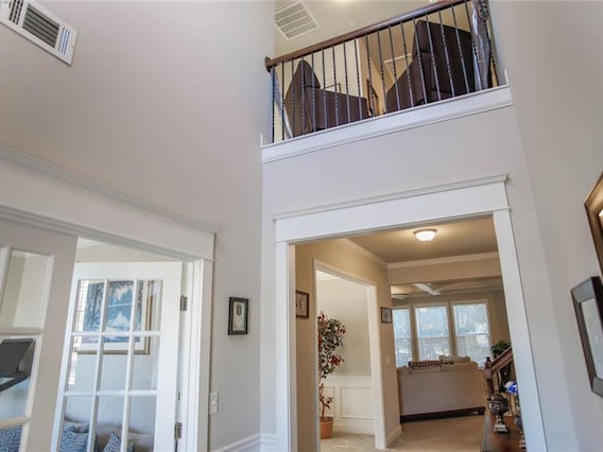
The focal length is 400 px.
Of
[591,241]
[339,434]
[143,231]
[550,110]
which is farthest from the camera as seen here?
[339,434]

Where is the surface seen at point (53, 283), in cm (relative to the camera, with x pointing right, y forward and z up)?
(-115, 188, -27)

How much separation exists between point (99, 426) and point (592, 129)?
3011mm

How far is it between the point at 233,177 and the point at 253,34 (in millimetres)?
1590

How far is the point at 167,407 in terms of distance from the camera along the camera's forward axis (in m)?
2.46

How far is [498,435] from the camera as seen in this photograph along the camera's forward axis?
111 inches

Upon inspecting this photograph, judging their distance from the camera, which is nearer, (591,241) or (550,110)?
(591,241)

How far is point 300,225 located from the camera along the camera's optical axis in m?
3.14

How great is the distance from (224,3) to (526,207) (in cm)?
289

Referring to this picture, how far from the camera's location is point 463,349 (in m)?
11.1

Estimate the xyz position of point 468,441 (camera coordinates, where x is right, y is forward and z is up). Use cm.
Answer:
(248, 583, -320)

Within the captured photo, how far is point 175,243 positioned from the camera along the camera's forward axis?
2461 mm

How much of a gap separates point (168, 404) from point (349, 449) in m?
3.96

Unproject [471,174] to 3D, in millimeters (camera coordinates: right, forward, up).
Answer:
(1136, 2624, 343)

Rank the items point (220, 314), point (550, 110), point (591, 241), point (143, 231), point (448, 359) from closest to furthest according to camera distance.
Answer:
point (591, 241), point (550, 110), point (143, 231), point (220, 314), point (448, 359)

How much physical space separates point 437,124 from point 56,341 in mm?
2626

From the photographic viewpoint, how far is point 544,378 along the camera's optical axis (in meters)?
2.17

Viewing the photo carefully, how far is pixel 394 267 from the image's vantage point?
22.6 ft

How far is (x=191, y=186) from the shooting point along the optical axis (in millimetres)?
2709

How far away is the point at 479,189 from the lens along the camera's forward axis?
2563 mm

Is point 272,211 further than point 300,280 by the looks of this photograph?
No

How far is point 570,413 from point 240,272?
86.2 inches

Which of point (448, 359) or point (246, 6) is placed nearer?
point (246, 6)
